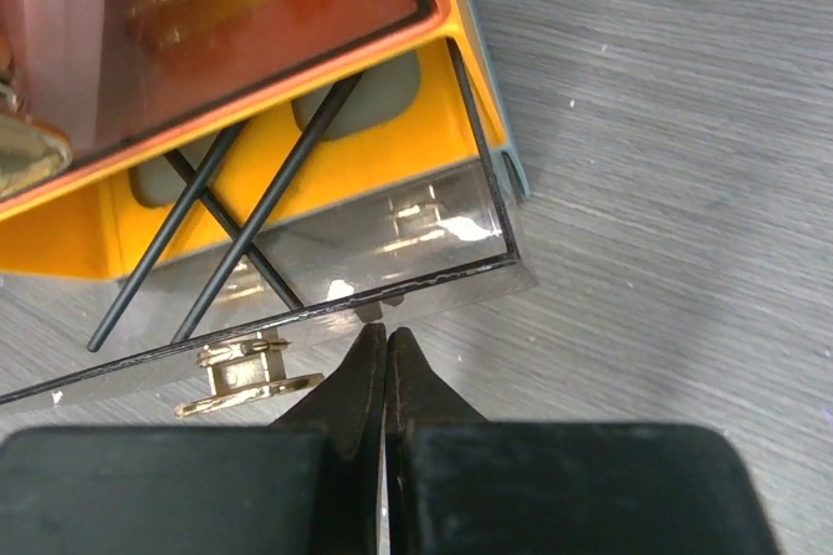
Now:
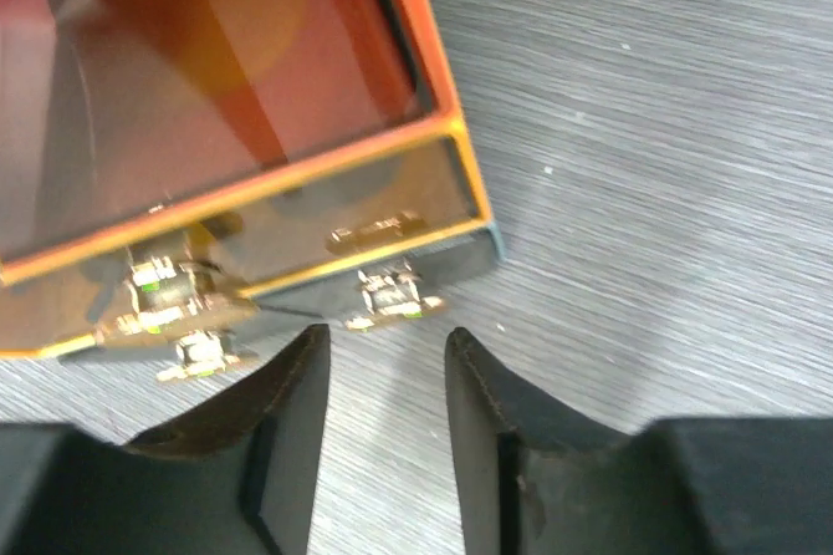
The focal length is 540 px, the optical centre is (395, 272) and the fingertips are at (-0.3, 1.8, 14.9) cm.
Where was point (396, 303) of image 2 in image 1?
[422, 230]
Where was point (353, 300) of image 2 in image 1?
[382, 228]
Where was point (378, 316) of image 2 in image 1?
[405, 243]
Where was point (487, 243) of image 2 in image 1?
[506, 166]
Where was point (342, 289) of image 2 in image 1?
[372, 218]
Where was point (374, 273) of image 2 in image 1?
[403, 202]
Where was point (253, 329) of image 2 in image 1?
[291, 259]
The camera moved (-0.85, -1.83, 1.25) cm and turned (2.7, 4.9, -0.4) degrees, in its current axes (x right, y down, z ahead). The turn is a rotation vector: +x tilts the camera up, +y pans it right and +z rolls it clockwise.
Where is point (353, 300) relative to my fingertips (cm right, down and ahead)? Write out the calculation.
Same point in image 1: (382, 228)
Lens distortion: small
With the camera's turn undone = (382, 228) rotated by (-2.7, -4.9, 0.4) degrees = (336, 253)
Parallax in y = 253 - 300 = -47 px
Pixels from centre = 253 - 272 = -19 px
Depth = (focal length × move down - pixels from centre × move ahead) / parallax = (540 × (-1.83) - (-19) × 1.25) / (-47) = (-988.2 - (-23.75)) / (-47) = -964.45 / (-47) = 20.5 cm
Right of the camera = (x - centre x) × depth / focal length = (353 - 395) × 20.5 / 540 = -1.6 cm
Down from the camera = (y - centre y) × depth / focal length = (300 - 272) × 20.5 / 540 = 1.1 cm
From the fingertips = (right, down, depth) - fingertips = (-1.6, 1.1, 20.5) - (-0.3, 1.8, 14.9) = (-1.3, -0.7, 5.6) cm
Between the fingers? no
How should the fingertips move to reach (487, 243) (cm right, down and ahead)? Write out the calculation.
Same point in image 1: (506, 166)
Lens distortion: small
With the camera's turn undone = (506, 166) rotated by (-2.7, -4.9, 0.4) degrees = (459, 194)
Parallax in y = 194 - 243 = -49 px
Pixels from centre = 194 - 272 = -78 px
Depth = (focal length × move down - pixels from centre × move ahead) / parallax = (540 × (-1.83) - (-78) × 1.25) / (-49) = (-988.2 - (-97.5)) / (-49) = -890.7 / (-49) = 18.2 cm
Right of the camera = (x - centre x) × depth / focal length = (487 - 395) × 18.2 / 540 = 3.1 cm
Down from the camera = (y - centre y) × depth / focal length = (243 - 272) × 18.2 / 540 = -1.0 cm
From the fingertips = (right, down, depth) - fingertips = (3.1, -1.0, 18.2) - (-0.3, 1.8, 14.9) = (3.4, -2.8, 3.3) cm
Between the fingers? no
